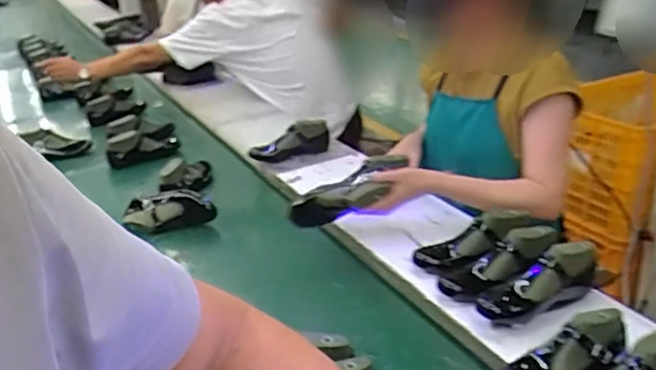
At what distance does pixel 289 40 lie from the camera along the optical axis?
2439 millimetres

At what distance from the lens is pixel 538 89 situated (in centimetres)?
122.9

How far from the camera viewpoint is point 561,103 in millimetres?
1264

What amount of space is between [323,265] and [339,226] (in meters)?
0.095

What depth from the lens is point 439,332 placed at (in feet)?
3.654

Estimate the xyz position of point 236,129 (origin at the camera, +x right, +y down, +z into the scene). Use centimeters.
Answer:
(-31.5, -19.0, 216.4)

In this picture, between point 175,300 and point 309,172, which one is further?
point 309,172

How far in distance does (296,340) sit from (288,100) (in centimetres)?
202.0

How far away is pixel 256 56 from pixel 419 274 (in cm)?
144.7

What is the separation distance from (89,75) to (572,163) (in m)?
1.818

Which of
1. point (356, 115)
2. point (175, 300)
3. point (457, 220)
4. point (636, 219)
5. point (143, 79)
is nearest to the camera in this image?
point (175, 300)

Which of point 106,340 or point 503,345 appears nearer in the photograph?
point 106,340

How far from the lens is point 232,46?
2.417 metres

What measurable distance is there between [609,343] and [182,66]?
2.126m

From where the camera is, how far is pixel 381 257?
1.268m

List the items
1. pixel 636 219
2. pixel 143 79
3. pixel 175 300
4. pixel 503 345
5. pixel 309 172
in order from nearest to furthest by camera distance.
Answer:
pixel 175 300, pixel 503 345, pixel 309 172, pixel 636 219, pixel 143 79

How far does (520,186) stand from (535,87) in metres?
0.188

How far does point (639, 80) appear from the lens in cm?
235.9

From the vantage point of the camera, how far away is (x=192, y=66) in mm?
2563

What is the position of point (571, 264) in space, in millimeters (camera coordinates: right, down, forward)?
(384, 126, 1047)

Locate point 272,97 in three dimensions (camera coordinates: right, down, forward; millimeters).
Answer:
(-214, -336, 2414)

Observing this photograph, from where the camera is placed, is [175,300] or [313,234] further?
[313,234]

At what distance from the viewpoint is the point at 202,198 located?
150.5 cm
